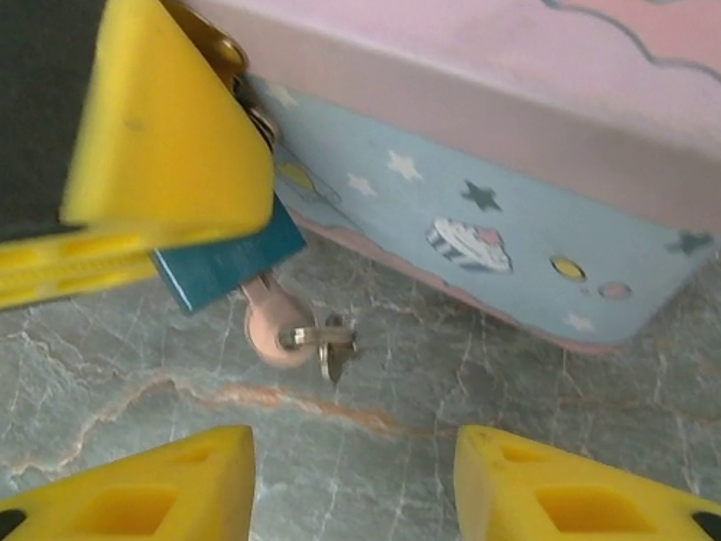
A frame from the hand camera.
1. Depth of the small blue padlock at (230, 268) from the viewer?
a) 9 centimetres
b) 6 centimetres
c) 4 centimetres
a
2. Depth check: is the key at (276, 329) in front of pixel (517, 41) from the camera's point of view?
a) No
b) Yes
a
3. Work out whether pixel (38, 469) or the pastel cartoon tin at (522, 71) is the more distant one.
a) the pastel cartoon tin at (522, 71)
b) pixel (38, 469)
b
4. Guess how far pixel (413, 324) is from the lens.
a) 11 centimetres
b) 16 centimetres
b
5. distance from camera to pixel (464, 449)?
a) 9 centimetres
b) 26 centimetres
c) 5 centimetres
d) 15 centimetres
a
